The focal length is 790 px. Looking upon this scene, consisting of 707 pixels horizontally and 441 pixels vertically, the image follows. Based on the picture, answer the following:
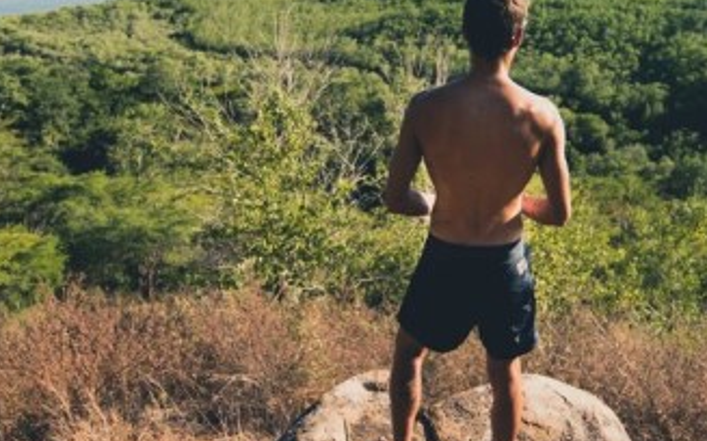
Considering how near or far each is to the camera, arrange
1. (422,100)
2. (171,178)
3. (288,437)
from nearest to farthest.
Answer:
(422,100), (288,437), (171,178)

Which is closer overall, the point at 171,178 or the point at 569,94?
the point at 171,178

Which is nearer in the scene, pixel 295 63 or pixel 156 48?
pixel 295 63

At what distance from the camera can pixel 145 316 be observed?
717 centimetres

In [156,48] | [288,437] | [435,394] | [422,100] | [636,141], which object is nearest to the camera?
[422,100]

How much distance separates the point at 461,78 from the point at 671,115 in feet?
203

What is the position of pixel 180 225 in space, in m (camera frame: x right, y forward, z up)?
(-5.79, 28.35, -0.14)

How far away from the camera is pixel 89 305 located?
794 cm

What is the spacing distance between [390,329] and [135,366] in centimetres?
236

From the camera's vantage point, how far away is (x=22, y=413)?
19.0ft

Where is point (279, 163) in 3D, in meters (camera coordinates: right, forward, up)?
(-1.04, 11.84, 0.85)

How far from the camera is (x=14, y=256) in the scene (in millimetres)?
25580

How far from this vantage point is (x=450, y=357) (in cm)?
626

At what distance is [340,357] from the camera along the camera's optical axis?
6583 mm

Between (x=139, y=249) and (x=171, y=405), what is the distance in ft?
72.4

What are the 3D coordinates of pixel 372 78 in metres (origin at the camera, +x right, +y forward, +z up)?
(1.34, 51.46, 9.22)

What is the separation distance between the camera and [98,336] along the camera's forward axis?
21.4ft

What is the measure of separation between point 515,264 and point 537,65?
65556 mm

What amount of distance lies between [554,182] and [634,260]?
21935mm

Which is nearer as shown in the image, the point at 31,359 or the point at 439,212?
the point at 439,212

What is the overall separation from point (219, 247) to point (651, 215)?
19000 mm

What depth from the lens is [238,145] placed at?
12.4 metres

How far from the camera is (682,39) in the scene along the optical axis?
70.5 metres
